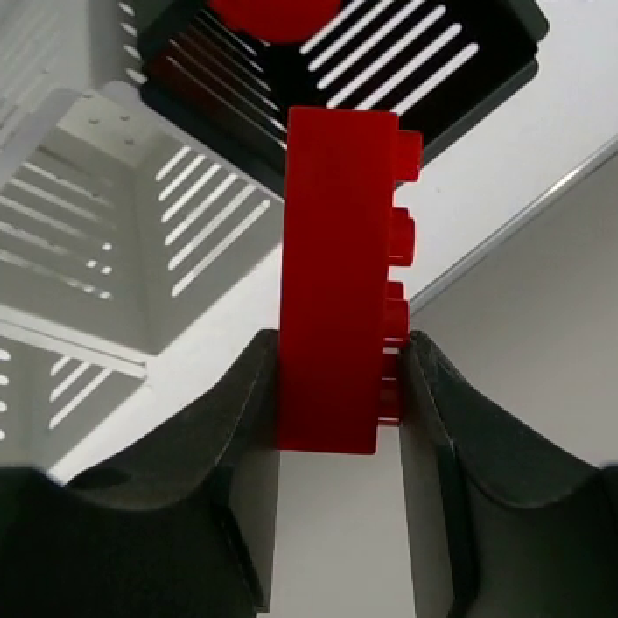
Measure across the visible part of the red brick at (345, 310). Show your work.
Actual span ≈ 6.5 cm
Edge pixels: (339, 451), (356, 110)
Span in the image = √((356 - 339)² + (451 - 110)²) = 341 px
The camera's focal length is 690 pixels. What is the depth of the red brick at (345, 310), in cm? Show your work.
Depth = focal length × actual span / span in the image = 690 × 6.5 / 341 = 13.2 cm
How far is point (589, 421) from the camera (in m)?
0.392
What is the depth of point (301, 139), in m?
0.127
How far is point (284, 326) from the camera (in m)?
0.133
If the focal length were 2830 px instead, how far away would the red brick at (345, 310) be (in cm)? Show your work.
Depth = focal length × actual span / span in the image = 2830 × 6.5 / 341 = 53.9 cm
